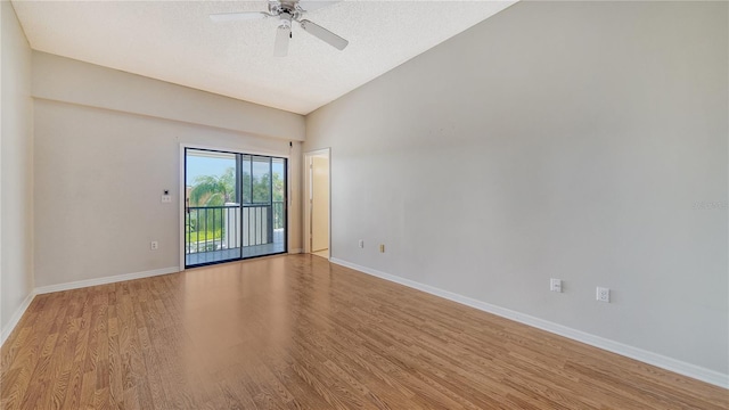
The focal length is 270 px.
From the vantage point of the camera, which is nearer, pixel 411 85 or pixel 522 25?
pixel 522 25

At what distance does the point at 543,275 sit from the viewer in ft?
8.24

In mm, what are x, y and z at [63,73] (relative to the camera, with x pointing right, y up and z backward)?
(-3681, 1607, -3271)

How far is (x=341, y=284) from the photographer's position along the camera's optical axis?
3721 mm

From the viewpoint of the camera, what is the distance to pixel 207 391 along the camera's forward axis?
167cm

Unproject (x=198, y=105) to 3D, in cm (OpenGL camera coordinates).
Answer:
(-265, 159, -428)

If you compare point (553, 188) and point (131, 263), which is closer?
point (553, 188)

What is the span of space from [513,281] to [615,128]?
1577mm

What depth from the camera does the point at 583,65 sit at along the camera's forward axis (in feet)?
7.41

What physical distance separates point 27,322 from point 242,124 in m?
3.51

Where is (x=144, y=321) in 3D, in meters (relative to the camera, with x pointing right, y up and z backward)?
(-2.11, -1.12, -2.56)

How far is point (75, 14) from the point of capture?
2529 mm

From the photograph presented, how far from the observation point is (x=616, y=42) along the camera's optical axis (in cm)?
210

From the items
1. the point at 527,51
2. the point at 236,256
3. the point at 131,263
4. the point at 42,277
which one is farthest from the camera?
the point at 236,256

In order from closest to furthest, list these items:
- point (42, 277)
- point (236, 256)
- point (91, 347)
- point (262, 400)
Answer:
point (262, 400), point (91, 347), point (42, 277), point (236, 256)

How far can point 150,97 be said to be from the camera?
385 centimetres

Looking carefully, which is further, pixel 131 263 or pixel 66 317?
pixel 131 263

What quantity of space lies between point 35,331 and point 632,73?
17.6 feet

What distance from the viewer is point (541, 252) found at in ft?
8.27

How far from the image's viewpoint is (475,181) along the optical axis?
2967mm

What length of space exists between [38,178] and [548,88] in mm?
5719

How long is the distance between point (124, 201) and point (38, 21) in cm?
213

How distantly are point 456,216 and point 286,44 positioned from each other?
2519 millimetres
